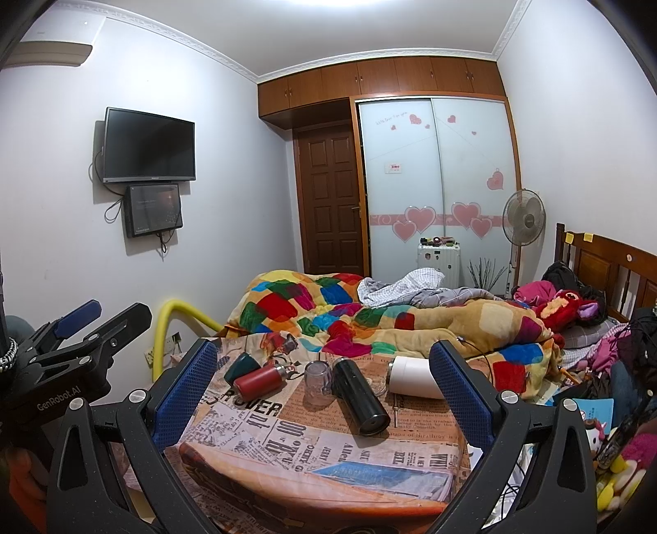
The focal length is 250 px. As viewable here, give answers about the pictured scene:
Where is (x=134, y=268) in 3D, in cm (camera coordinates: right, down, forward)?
(-106.1, -2.2, 116.6)

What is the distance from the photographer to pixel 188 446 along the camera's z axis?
379 mm

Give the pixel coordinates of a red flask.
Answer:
(260,380)

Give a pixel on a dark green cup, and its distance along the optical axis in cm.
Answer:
(241, 366), 57.3 cm

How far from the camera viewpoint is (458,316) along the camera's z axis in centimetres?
78.0

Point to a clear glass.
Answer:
(317,380)

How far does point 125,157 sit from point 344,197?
2.385 m

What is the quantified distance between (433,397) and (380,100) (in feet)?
7.952

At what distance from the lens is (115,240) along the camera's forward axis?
1039mm

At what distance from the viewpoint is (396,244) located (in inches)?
89.84

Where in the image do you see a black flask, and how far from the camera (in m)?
(359, 394), 0.444 m

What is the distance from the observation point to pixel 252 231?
7.749 ft

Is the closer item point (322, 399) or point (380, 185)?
point (322, 399)

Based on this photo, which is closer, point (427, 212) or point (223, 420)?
point (223, 420)

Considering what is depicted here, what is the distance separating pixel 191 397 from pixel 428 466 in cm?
42.4

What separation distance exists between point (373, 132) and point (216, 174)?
4.741ft

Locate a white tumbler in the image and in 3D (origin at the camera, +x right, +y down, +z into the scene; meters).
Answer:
(413, 377), at (0.187, 0.211, 0.455)

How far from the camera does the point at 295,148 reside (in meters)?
2.941

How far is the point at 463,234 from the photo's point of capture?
6.624 ft

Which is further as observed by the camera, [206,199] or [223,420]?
[206,199]

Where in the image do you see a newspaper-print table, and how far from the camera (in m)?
[288, 444], 0.401 m

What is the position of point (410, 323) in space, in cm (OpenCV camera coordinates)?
(34.4, 19.8, 91.4)

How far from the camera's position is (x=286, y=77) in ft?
6.919
